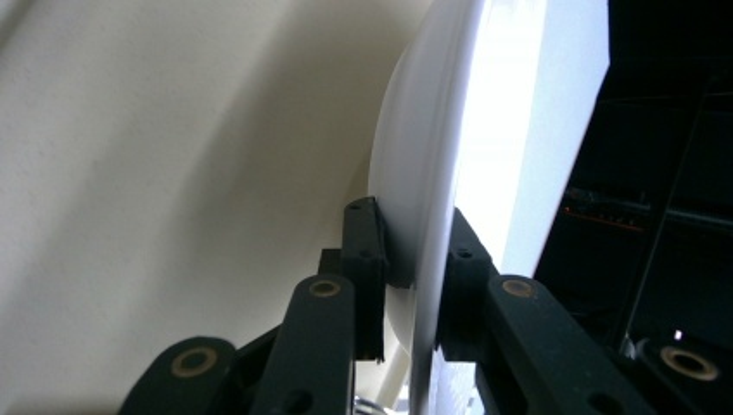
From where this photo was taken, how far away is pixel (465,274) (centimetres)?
~7.6cm
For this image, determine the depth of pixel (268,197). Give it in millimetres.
~165mm
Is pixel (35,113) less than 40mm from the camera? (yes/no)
no
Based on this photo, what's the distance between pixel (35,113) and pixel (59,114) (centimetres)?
~0.5cm
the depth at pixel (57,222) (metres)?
~0.110m
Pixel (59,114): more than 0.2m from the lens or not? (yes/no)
no
